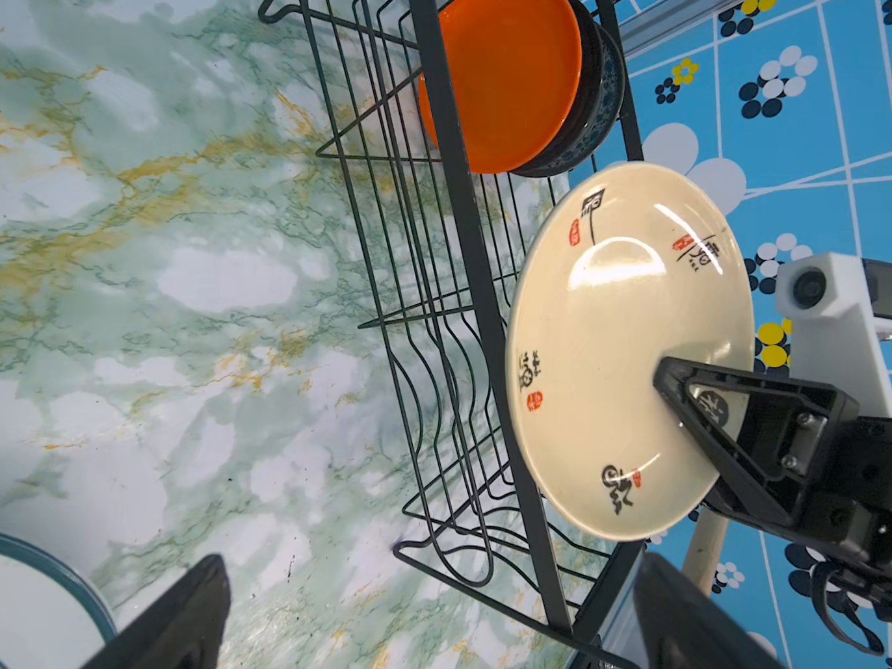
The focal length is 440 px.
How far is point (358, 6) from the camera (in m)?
0.387
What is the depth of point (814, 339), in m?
0.236
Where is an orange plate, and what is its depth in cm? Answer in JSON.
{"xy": [508, 26], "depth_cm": 37.7}
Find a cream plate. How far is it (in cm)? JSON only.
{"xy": [634, 286], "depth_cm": 22.1}
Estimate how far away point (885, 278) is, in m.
0.223
